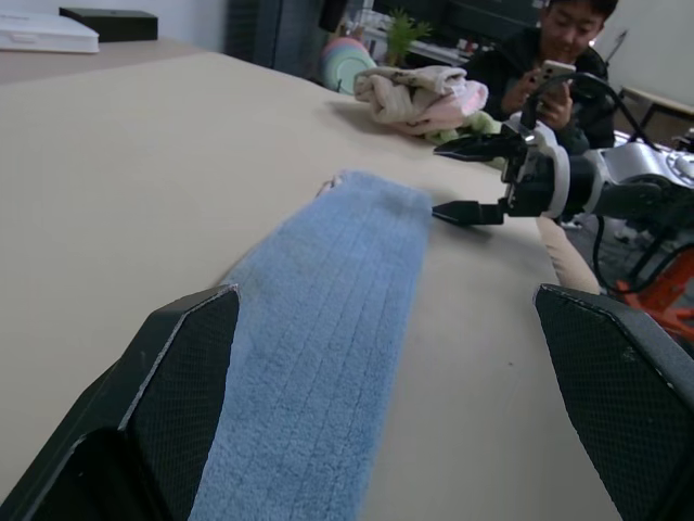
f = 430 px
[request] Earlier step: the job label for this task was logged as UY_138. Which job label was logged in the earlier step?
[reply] The job label logged was UY_138.
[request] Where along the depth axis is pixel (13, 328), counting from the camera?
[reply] 20.1 cm
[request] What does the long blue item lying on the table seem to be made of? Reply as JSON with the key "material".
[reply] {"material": "fabric"}
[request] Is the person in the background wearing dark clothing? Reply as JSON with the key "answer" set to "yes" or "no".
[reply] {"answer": "yes"}
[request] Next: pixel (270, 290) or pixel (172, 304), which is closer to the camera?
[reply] Pixel (172, 304)
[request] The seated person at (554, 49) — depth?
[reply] 119.1 cm
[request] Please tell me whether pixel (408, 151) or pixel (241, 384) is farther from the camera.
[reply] Pixel (408, 151)
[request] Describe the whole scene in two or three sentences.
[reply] A long blue cloth lies on a pale beige table, between the two dark jaws of a gripper in the foreground. Another robot arm with a black gripper reaches in from the right, near the far end of the cloth. Behind it are a pile of light-coloured cloths and a person in dark clothing looking at a phone.
